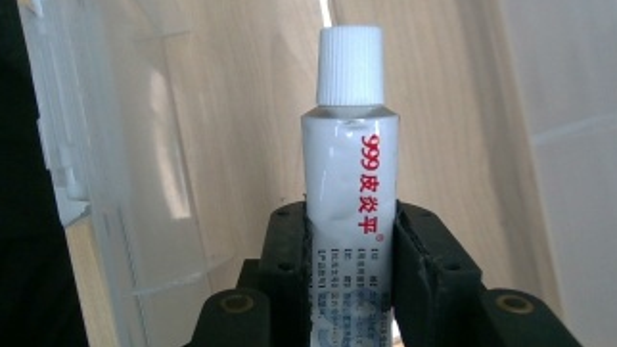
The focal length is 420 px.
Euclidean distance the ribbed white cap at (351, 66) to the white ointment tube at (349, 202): 1.1 in
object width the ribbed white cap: 0.5 in
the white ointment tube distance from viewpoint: 3.5 in
